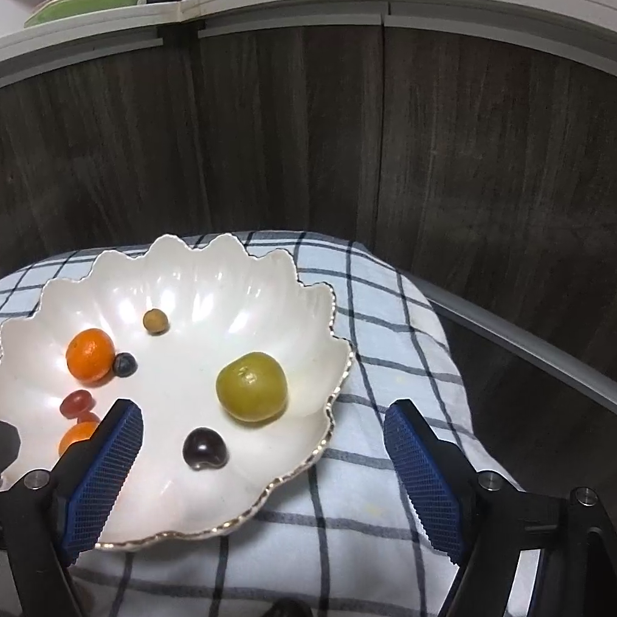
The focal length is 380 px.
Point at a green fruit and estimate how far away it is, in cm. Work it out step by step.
Pixel: (252, 386)
Opposite edges: (221, 406), (284, 375)
Size in pixels = √((284 − 221)² + (406 − 375)²) = 70 px
True size ≈ 4.7 cm
Depth = focal length × true size / size in pixels = 380 × 4.7 / 70 = 25.5 cm
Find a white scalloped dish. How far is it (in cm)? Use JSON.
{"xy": [197, 276], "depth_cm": 34.5}
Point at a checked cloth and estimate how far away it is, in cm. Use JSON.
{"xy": [380, 294], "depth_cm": 36.0}
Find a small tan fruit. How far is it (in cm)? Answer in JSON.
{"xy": [156, 321], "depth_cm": 32.9}
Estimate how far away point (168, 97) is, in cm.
57.5
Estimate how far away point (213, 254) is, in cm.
34.3
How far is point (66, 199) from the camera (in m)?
0.532
